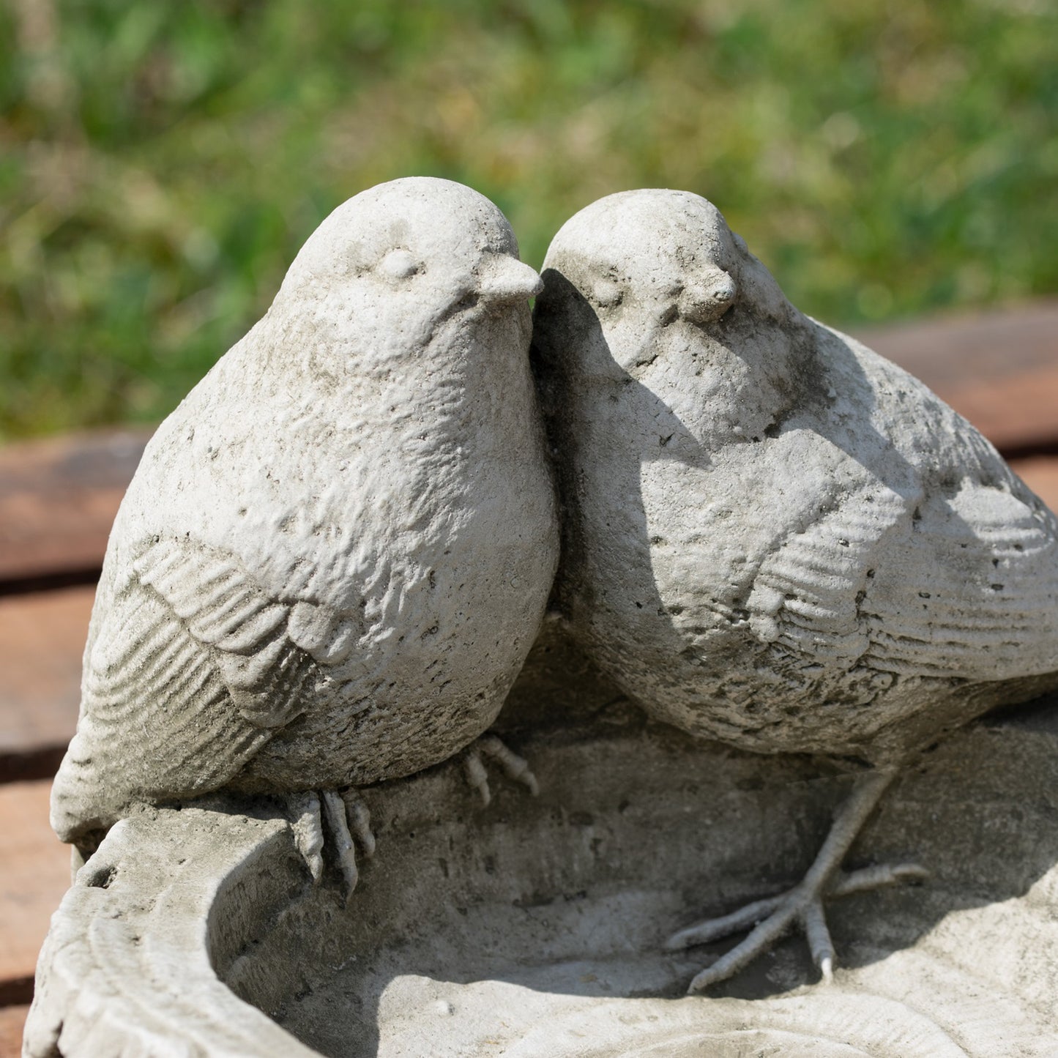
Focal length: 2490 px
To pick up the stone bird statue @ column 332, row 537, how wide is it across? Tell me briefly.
2.9 inches or so.
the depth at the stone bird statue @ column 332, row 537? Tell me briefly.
Its depth is about 16.4 inches.
